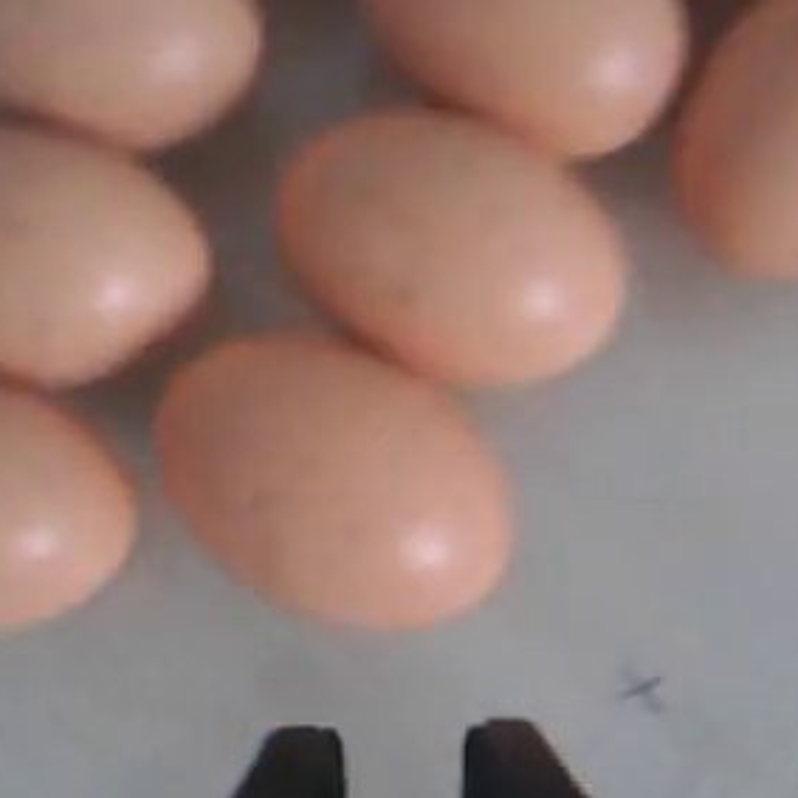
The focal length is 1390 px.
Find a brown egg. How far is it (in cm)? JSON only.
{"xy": [322, 469], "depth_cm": 20.1}
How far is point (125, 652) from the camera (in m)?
0.24
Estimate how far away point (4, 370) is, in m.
0.21
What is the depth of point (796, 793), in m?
0.24
